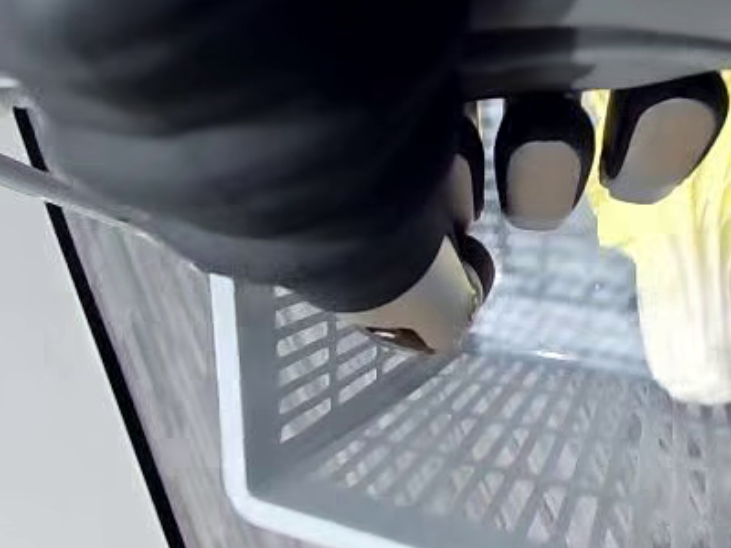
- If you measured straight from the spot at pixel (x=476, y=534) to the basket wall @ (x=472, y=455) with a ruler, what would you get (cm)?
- 5.4 cm
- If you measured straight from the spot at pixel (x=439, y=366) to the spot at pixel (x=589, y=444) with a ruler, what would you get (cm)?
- 12.1 cm
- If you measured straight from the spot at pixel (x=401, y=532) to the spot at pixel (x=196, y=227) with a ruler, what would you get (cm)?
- 25.6 cm
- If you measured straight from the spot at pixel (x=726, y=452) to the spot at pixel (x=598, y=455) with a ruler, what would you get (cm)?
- 6.4 cm
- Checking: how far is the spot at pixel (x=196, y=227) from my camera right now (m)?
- 0.066 m
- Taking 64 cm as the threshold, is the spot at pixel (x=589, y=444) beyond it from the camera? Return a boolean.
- False
